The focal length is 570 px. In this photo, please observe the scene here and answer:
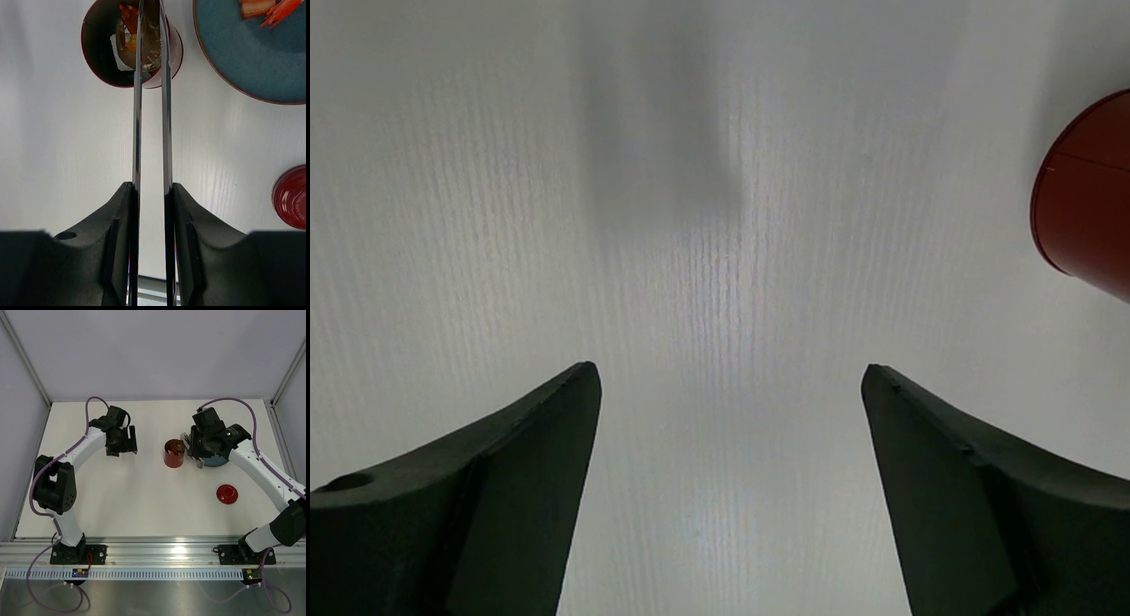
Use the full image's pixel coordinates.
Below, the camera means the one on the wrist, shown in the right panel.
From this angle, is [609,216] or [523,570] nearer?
[523,570]

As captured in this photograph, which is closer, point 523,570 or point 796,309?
point 523,570

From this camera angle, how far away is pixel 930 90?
0.705 feet

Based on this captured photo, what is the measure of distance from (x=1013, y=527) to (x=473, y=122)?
7.64 inches

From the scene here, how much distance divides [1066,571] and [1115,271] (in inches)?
7.62

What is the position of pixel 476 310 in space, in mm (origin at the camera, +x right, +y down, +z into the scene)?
(-93, 1, 220)

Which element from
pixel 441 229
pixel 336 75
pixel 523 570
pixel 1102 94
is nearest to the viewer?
pixel 523 570

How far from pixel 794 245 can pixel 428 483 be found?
0.179 metres

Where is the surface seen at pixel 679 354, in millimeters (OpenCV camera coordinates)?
(-17, 20, 244)

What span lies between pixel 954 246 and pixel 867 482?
0.132 metres

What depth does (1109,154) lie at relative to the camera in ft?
0.688

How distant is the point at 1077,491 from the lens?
0.223ft

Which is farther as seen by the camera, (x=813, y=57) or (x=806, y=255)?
(x=806, y=255)

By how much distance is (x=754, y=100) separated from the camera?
8.08 inches

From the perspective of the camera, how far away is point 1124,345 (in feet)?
0.949

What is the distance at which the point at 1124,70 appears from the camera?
0.739 ft

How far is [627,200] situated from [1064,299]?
0.213 m

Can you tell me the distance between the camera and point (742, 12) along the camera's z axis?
192 millimetres

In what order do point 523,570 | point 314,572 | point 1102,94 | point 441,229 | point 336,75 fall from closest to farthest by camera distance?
point 314,572 < point 523,570 < point 336,75 < point 441,229 < point 1102,94

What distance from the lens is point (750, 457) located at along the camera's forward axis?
27.4cm

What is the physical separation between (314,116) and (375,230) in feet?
0.129

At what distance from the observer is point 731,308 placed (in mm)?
239

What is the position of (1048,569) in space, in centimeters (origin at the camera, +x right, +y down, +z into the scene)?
(3.8, 3.0, 6.3)
